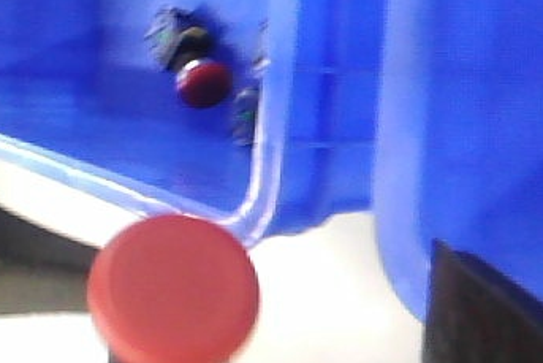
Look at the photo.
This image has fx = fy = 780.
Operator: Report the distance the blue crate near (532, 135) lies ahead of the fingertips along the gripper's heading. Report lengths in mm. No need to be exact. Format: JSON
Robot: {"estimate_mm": 127}
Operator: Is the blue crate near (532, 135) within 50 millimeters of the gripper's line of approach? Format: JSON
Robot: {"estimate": false}
